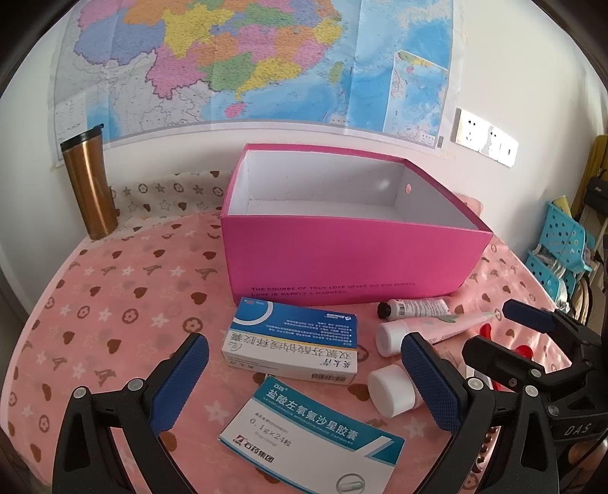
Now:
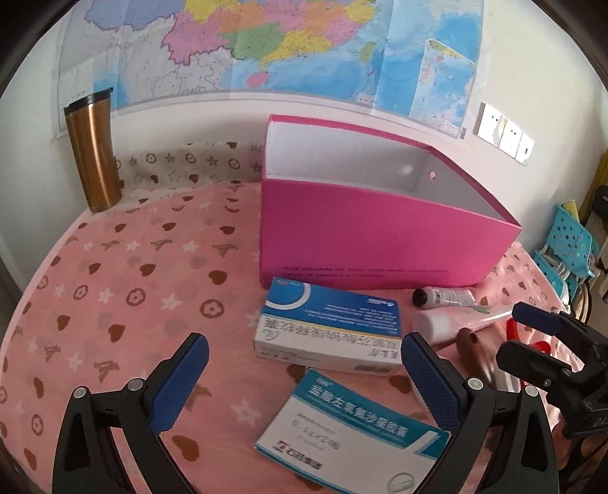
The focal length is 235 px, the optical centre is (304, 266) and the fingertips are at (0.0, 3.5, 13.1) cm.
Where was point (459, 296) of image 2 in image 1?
[428, 307]
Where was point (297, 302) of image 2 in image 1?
[260, 318]
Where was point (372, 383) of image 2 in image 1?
[332, 391]
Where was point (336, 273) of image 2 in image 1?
[299, 292]
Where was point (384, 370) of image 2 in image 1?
[340, 379]
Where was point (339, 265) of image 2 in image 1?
[301, 284]
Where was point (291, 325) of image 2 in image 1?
[252, 338]
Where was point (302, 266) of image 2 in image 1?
[268, 286]
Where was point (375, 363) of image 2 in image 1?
[329, 372]
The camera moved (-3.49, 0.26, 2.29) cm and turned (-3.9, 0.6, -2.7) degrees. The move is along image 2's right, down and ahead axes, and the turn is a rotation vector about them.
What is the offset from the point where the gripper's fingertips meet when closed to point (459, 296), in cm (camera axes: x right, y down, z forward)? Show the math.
Match in image 1: (428, 307)
Lens distortion: too large to triangulate
Estimated depth ≈ 21.2 cm
Right of the camera ≈ 16.8 cm
Down from the camera ≈ 3.2 cm
Offset = (right, down, depth) - fingertips = (16.8, 3.2, 21.2) - (0.0, 3.5, 13.1) = (16.8, -0.3, 8.1) cm
Would the fingertips close on that exact spot? no
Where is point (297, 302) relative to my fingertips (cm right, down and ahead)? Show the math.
Match in image 1: (260, 318)
Lens distortion: small
Without the rotation = (260, 318) rotated by (3.9, -0.6, 2.7) degrees = (256, 299)
Parallax in x = 256 - 297 = -41 px
Pixels from centre = 256 - 304 = -48 px
Depth = (focal length × move right - pixels from centre × move ahead) / parallax = (235 × (-3.49) - (-48) × 2.29) / (-41) = (-820.15 - (-109.92)) / (-41) = -710.23 / (-41) = 17.3 cm
Right of the camera = (x - centre x) × depth / focal length = (297 - 304) × 17.3 / 235 = -0.5 cm
Down from the camera = (y - centre y) × depth / focal length = (302 - 266) × 17.3 / 235 = 2.7 cm
Offset = (right, down, depth) - fingertips = (-0.5, 2.7, 17.3) - (0.0, 3.5, 13.1) = (-0.5, -0.8, 4.2) cm
Would the fingertips close on that exact spot? no
